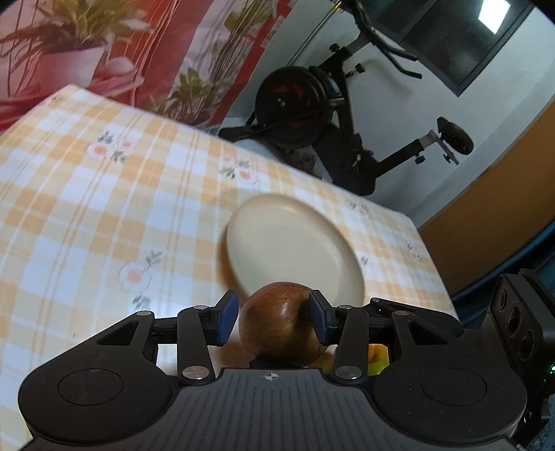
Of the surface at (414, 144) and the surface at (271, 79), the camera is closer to the surface at (414, 144).
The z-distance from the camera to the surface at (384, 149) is 53.0 in.
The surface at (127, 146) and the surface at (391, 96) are 56.0 in apart.
